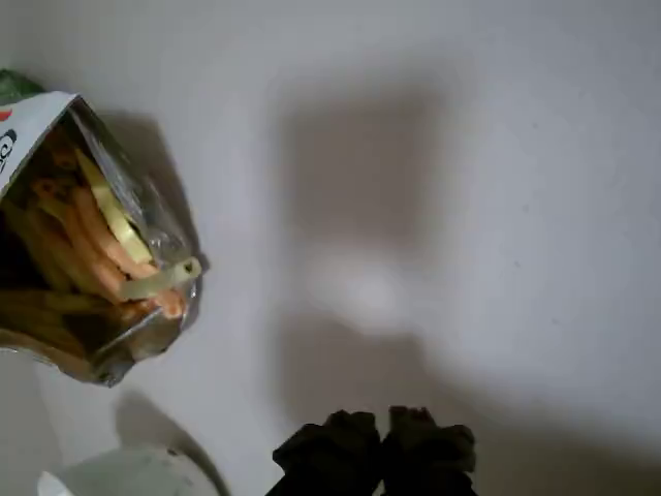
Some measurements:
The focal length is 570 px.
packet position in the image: (x=31, y=124)
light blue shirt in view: false
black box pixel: can't see any black box
